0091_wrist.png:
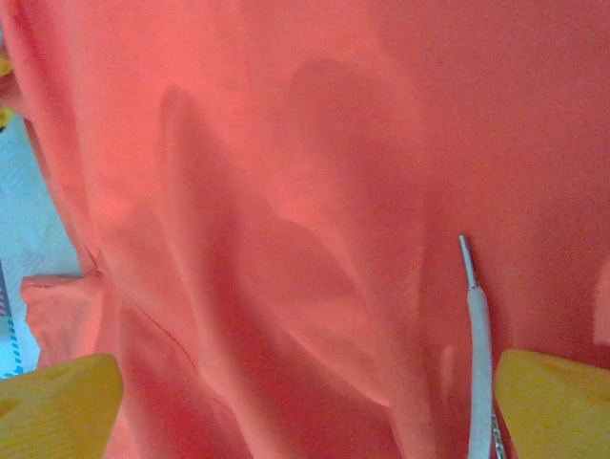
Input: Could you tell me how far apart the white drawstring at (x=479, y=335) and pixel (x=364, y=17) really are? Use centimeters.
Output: Somewhere around 11.7 cm.
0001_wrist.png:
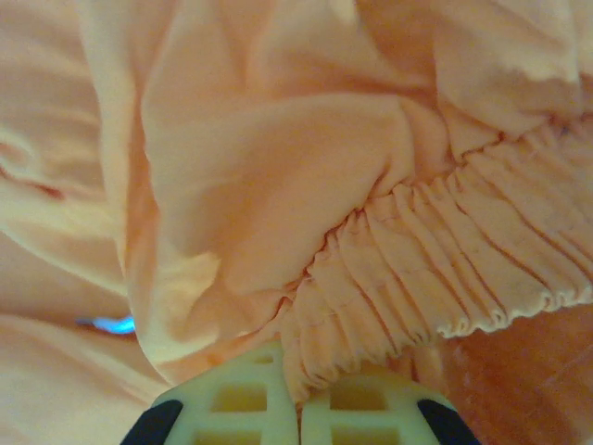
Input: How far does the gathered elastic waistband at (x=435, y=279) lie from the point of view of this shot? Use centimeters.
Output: 7.8 cm, roughly.
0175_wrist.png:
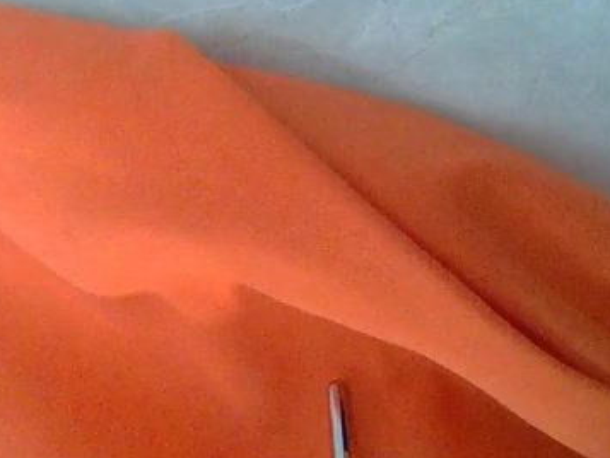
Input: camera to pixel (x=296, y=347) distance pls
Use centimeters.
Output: It's about 12.1 cm away.
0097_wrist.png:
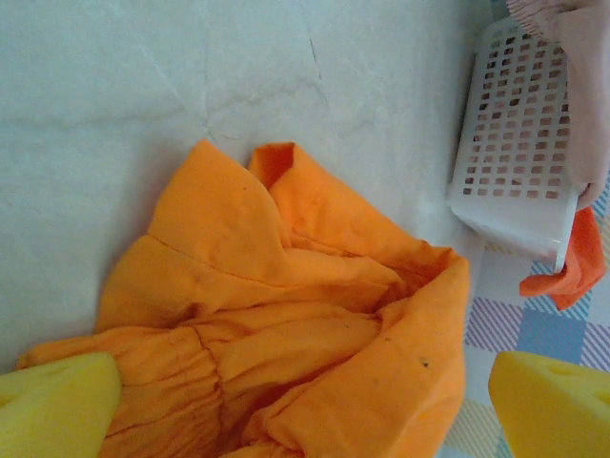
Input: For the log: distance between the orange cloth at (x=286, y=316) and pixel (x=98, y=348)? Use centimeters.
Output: Straight line: 6.2 cm.
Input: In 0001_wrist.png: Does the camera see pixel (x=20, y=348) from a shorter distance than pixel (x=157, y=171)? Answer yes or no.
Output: No
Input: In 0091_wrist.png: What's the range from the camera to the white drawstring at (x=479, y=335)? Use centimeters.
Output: Its depth is about 12.1 cm.
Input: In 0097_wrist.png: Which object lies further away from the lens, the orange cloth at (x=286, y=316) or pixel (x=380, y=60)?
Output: The farther one is pixel (x=380, y=60).
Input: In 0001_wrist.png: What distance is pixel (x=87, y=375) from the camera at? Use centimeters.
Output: 15.0 cm or so.
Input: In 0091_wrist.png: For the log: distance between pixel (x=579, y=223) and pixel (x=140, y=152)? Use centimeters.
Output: Close to 21.7 cm.
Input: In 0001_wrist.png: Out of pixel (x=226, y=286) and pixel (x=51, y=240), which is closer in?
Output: Should be pixel (x=226, y=286).
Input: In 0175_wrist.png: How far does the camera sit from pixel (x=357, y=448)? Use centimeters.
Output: Somewhere near 11.3 cm.
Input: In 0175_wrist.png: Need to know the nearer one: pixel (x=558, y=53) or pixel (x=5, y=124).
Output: Pretty sure it's pixel (x=558, y=53).
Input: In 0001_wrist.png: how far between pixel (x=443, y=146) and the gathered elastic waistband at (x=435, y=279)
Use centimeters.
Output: 3.5 cm
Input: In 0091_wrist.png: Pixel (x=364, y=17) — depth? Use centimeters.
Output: Approximately 13.4 cm.
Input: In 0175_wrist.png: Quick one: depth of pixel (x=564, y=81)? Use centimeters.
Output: 9.7 cm.
